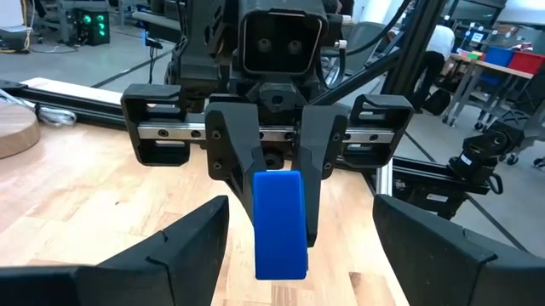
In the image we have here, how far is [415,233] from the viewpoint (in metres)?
0.08

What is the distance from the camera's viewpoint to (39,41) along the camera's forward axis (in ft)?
12.18

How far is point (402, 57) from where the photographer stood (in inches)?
17.61

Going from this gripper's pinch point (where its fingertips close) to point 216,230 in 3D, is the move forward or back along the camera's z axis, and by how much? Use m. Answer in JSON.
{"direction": "back", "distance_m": 0.020}

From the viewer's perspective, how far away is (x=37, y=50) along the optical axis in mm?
3394

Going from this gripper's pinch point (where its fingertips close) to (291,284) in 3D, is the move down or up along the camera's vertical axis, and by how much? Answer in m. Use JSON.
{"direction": "down", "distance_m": 0.120}

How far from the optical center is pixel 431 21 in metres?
0.42

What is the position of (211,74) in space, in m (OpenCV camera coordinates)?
(-0.108, -0.139, 0.471)

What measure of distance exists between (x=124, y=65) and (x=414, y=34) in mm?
3929

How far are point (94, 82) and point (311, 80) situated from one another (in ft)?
11.06

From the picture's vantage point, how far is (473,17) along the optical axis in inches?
158.93

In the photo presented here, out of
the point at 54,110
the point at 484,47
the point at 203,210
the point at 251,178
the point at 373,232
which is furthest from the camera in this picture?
the point at 484,47

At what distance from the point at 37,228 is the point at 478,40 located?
5127 millimetres

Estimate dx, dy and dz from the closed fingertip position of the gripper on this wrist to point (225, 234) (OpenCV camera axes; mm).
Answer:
(-28, 9, -10)

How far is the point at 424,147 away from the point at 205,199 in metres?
3.21

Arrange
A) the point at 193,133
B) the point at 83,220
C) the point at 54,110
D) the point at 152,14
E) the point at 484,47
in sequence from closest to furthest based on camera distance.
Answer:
the point at 193,133
the point at 83,220
the point at 54,110
the point at 152,14
the point at 484,47

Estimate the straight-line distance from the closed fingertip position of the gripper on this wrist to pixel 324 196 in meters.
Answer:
0.36

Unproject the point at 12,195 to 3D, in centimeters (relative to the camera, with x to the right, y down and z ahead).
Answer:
(-31.1, 4.7, 32.3)

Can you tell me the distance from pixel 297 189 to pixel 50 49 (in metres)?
4.70

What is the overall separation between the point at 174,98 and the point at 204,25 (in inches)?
13.12

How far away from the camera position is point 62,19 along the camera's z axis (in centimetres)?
376.1

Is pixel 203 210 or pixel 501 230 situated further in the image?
pixel 501 230

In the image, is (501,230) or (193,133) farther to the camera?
(501,230)

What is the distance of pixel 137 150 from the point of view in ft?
0.59

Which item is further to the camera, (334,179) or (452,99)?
(452,99)

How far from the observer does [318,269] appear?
32.3cm

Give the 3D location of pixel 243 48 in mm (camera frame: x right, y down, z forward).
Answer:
(-19, -64, 165)
